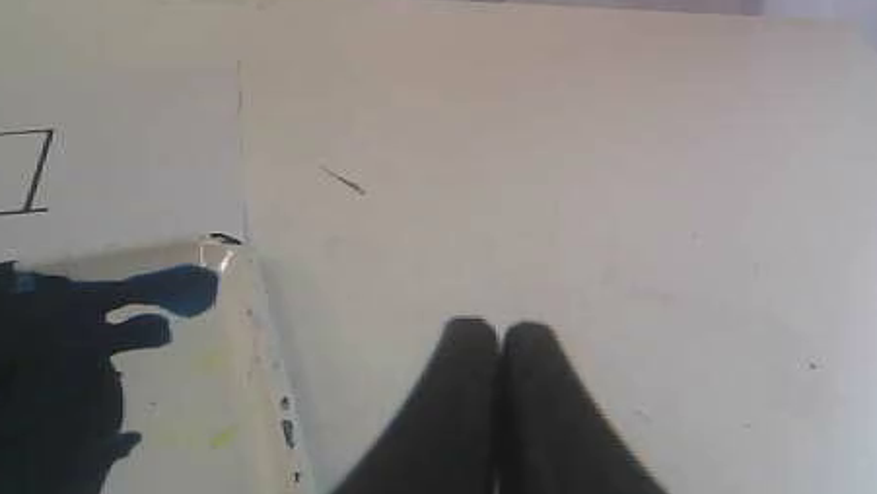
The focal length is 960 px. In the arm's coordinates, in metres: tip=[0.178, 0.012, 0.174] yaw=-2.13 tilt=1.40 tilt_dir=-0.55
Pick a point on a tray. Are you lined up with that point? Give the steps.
Tray: at (259, 347)
Going straight down, the gripper lands: below the image
Gap right in the image ≈ -0.096 m
Gap up in the image ≈ 0.204 m
Image right, in the arm's axes = (cos(yaw), sin(yaw)) = (cos(-2.13), sin(-2.13)) = (-0.531, -0.848)
Image up, in the arm's axes = (-sin(yaw), cos(yaw)) = (0.848, -0.531)
Move = gap right × image right + gap up × image up = -0.096 × (-0.531, -0.848) + 0.204 × (0.848, -0.531) = (0.224, -0.027) m
Target = tip + move = (0.178, 0.012) + (0.224, -0.027) = (0.402, -0.015) m
Length of the move = √(0.224² + (-0.027)²) = 0.226 m
Lined up (within 0.02 m)? 0.226 ≥ 0.02, so no
